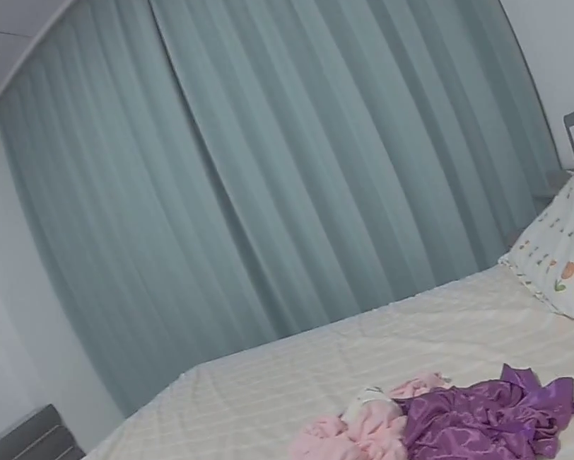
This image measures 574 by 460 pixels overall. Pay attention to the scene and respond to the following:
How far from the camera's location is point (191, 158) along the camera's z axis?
6.742 feet

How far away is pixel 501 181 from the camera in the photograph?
4.951 feet

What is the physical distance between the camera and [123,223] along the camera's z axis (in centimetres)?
231.7

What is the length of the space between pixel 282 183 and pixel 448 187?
800 millimetres

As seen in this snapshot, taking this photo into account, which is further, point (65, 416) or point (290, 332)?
point (65, 416)

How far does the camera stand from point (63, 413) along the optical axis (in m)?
2.307

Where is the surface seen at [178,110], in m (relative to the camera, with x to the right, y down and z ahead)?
(-0.603, -0.658, 2.053)

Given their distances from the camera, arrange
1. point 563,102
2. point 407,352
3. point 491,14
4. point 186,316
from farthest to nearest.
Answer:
1. point 186,316
2. point 491,14
3. point 563,102
4. point 407,352

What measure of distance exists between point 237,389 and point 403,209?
106.7cm

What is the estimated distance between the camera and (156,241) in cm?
223.2

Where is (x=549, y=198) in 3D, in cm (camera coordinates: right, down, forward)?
(110.6, -18.5, 133.4)

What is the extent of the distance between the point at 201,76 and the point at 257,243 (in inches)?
37.01

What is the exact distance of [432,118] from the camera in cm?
157.2

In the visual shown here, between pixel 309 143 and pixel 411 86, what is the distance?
0.535 meters

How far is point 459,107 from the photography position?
60.14 inches

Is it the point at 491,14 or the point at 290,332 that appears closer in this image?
the point at 491,14

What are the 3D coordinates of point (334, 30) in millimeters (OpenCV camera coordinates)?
(184, -949, 1678)

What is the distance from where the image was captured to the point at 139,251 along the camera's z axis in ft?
7.537

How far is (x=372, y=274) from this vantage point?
5.723ft

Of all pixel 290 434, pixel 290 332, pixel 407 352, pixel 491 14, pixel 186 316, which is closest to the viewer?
pixel 290 434

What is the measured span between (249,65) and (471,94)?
3.516ft

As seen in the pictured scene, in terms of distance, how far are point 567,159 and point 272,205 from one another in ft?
4.571

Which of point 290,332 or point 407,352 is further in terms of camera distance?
point 290,332
